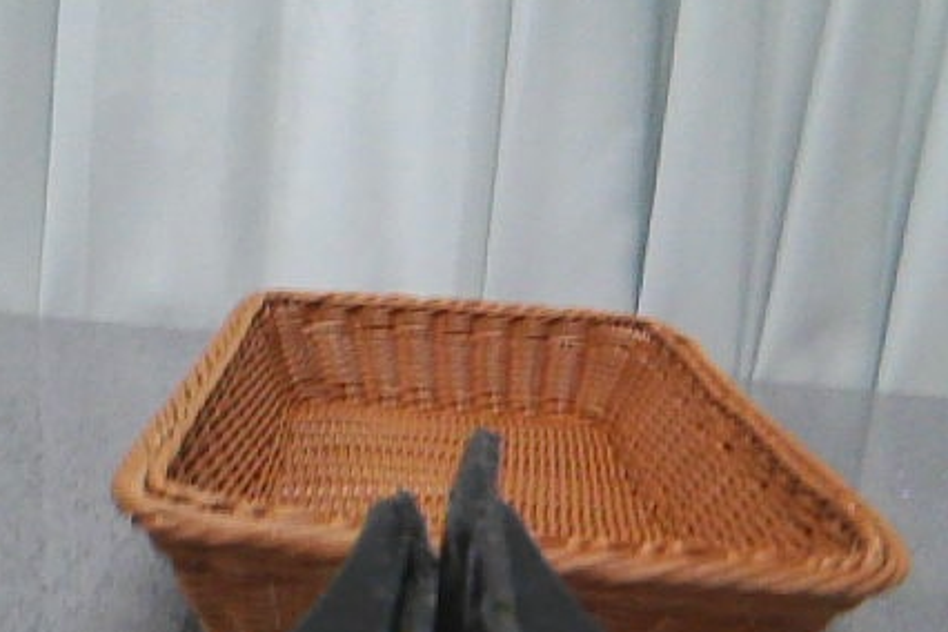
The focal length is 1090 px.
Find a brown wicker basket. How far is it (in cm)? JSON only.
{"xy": [690, 463], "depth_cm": 48.5}
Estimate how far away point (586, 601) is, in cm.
31.6
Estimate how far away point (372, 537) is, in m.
0.11
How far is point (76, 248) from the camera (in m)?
0.79
